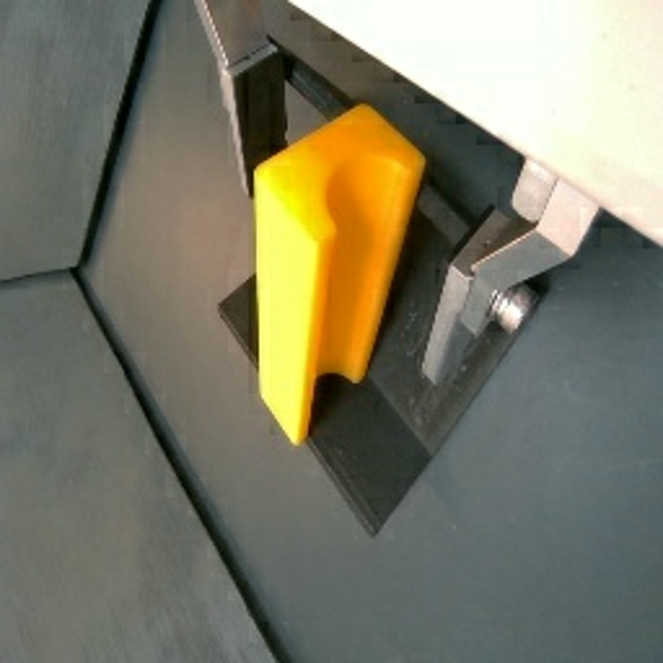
**How far does the spot at (x=154, y=361) lie from the point of view of this shot? Use mm. Format: JSON**
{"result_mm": 311}

**If you measured from the camera, would the spot at (x=288, y=177) or the spot at (x=596, y=576) be closer? Format: JSON**
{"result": "spot at (x=288, y=177)"}

**depth of the spot at (x=537, y=415)
Use mm. Format: JSON**
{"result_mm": 173}

**the depth at the spot at (x=405, y=304)? Use mm. Format: JSON**
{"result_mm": 194}

